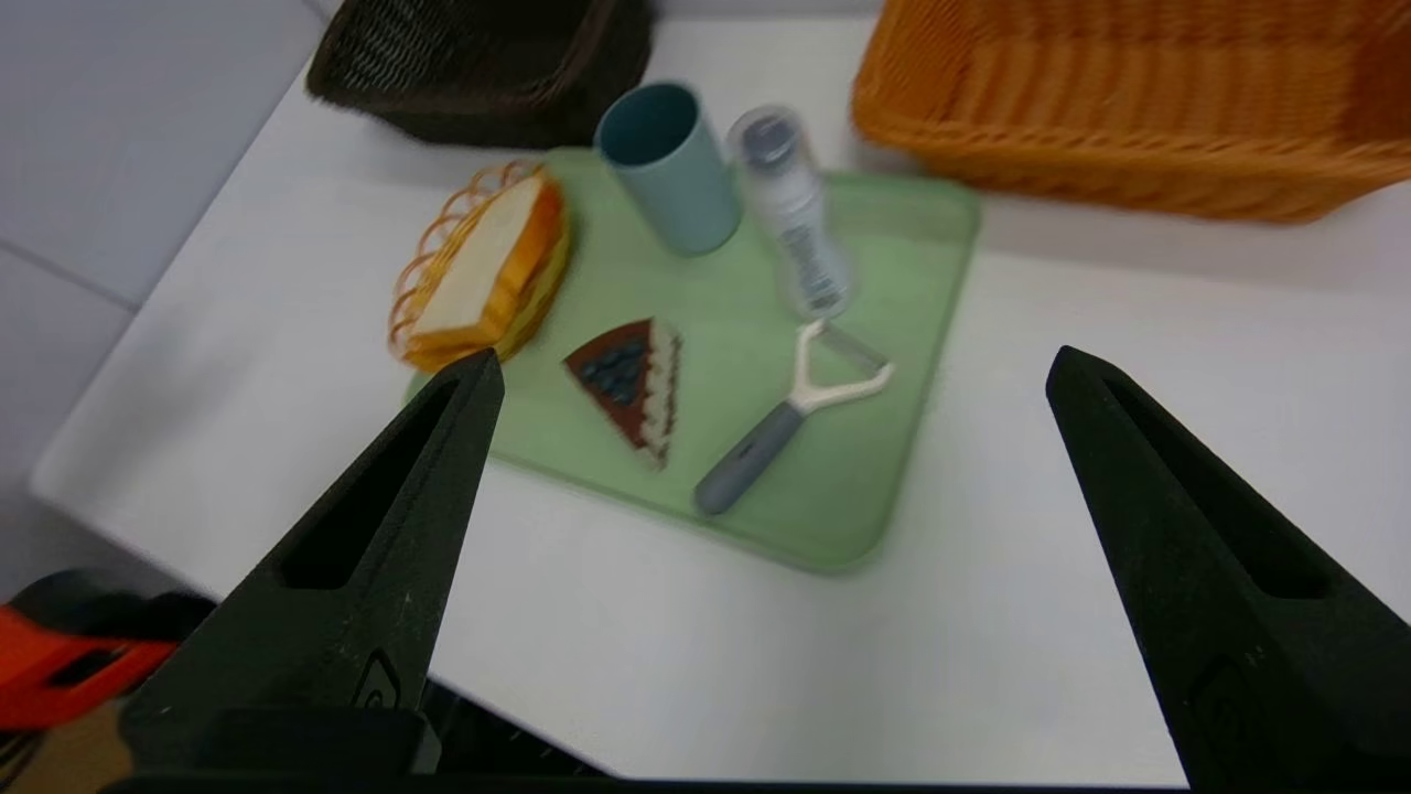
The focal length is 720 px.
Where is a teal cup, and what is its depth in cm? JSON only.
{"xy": [654, 172], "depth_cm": 42.8}
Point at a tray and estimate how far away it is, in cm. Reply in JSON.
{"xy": [810, 516], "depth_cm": 41.6}
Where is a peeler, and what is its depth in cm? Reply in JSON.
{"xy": [752, 455], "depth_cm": 42.3}
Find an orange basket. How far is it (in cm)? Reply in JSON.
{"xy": [1213, 108], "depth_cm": 42.8}
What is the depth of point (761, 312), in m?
0.482
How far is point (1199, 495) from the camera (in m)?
0.088
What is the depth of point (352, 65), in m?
0.642
